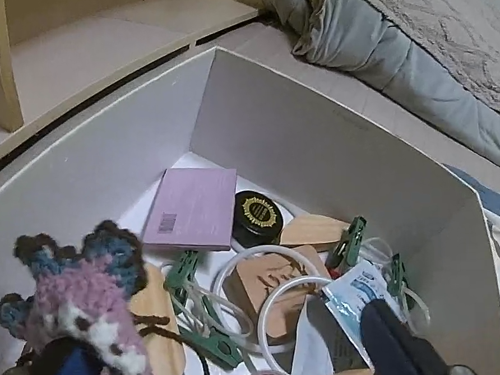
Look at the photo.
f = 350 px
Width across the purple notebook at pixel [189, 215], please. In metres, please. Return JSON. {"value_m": 0.064}
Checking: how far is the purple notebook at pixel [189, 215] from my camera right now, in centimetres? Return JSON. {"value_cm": 25.9}
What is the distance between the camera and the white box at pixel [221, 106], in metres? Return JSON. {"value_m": 0.293}
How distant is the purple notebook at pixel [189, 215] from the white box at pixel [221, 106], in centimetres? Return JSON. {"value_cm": 10.3}
